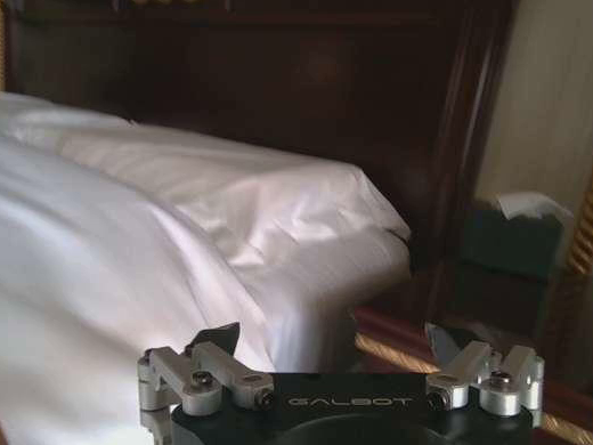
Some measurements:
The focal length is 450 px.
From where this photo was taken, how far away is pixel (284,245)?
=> I'd say 23.8 in.
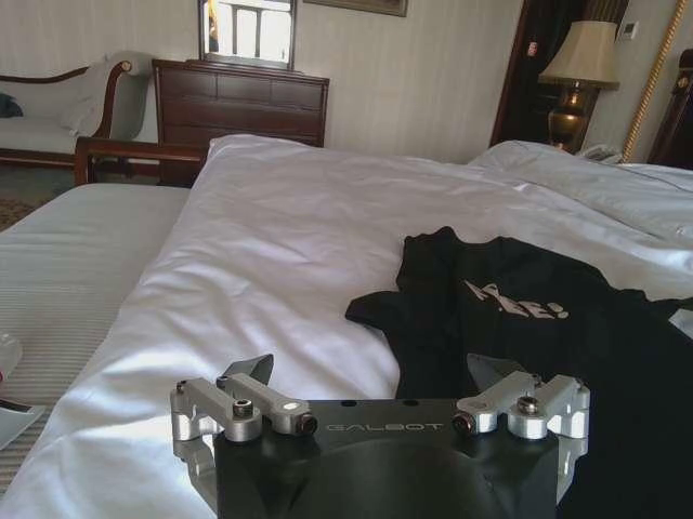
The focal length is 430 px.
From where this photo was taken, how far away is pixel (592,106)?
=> I'd say 103.8 in.
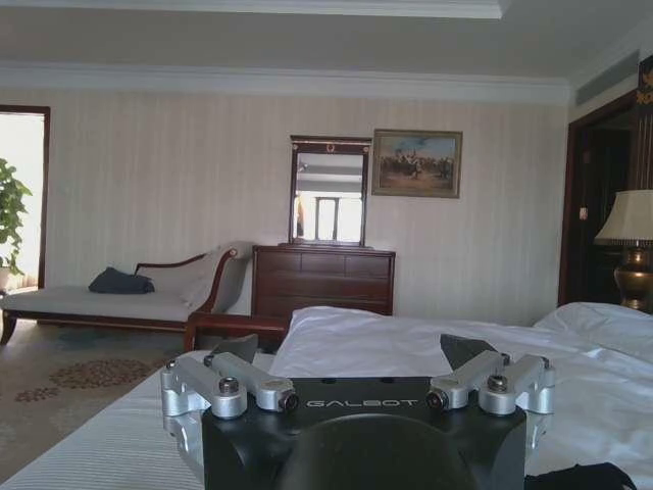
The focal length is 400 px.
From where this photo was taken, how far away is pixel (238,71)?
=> I'd say 146.8 in.
